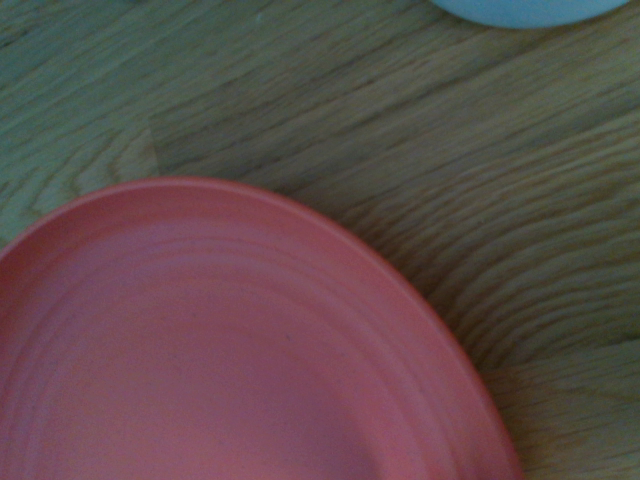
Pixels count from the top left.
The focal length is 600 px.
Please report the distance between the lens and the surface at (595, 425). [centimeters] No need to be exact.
That's 15 cm.
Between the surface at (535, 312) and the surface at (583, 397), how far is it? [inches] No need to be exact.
Around 1 in.
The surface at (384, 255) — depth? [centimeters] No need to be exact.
Maybe 17 cm.
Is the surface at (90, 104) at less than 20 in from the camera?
yes
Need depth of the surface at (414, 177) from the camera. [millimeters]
Maybe 166 mm.
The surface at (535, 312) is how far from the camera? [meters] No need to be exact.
Somewhere near 0.15 m.
